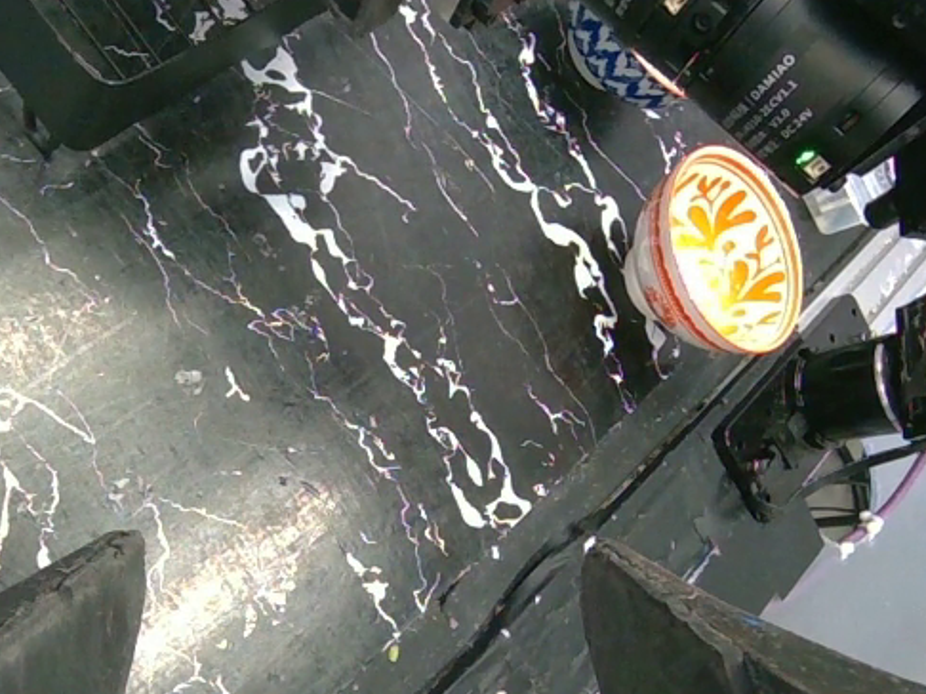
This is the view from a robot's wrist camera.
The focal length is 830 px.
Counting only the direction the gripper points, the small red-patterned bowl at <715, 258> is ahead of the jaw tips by 32.1 centimeters.
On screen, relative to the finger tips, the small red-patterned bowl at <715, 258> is higher.
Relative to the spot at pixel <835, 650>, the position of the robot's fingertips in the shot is higher.
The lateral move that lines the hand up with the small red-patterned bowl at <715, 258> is 20.7 centimeters to the right.
